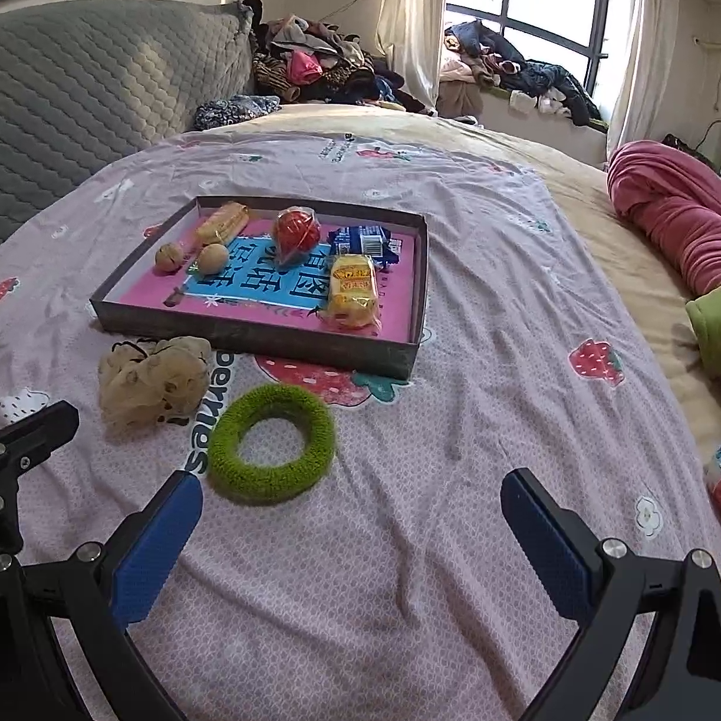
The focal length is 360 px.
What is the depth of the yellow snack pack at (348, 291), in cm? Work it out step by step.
Real span ≈ 4.0 cm
Opposite edges: (329, 291), (377, 291)
Apparent span = 377 - 329 = 48 px
Distance from the camera = focal length × real span / apparent span = 360 × 4.0 / 48 = 30.0 cm
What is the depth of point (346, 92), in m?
1.434
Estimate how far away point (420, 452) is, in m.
0.223
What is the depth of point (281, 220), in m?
0.337
